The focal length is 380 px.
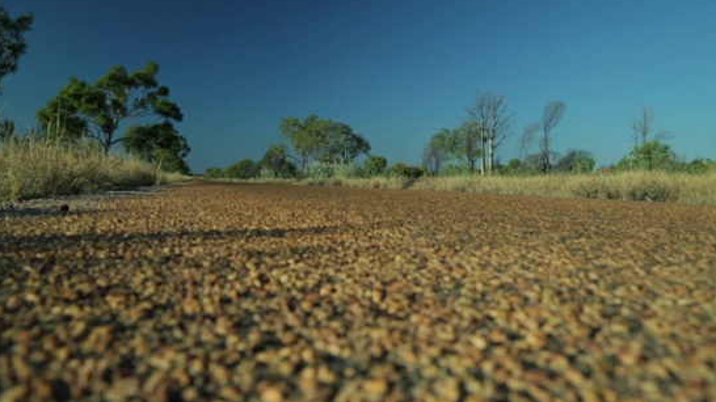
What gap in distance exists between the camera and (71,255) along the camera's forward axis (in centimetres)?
166

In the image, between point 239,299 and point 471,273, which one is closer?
point 239,299

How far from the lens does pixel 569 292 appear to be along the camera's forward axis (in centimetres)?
120

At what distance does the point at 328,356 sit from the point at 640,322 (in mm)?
792

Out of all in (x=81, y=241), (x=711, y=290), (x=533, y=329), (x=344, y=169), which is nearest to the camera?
(x=533, y=329)

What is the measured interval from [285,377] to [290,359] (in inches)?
2.7

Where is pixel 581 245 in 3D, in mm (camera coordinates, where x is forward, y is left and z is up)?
(1987, -1183, -235)

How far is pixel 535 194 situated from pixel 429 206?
235 inches

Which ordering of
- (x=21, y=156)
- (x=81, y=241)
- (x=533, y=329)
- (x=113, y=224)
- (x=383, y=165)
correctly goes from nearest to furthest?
(x=533, y=329), (x=81, y=241), (x=113, y=224), (x=21, y=156), (x=383, y=165)

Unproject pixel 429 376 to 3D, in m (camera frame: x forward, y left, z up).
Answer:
(0.74, -0.14, -0.34)

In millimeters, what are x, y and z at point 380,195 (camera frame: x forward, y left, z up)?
(7324, -449, 103)

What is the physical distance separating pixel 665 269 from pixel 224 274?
169cm

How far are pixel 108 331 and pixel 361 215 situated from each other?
261 cm

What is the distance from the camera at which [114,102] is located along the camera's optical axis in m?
23.5

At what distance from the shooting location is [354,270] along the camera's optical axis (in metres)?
1.50

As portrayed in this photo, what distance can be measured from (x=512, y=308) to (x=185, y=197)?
5.67 metres

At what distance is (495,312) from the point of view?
105cm

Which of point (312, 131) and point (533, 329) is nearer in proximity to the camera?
point (533, 329)

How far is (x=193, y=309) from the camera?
1.08 m

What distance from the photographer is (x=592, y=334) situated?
902mm

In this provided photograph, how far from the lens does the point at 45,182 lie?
522 cm

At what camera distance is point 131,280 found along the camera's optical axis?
1326 millimetres

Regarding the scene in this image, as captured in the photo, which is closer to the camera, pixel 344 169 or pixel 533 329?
pixel 533 329
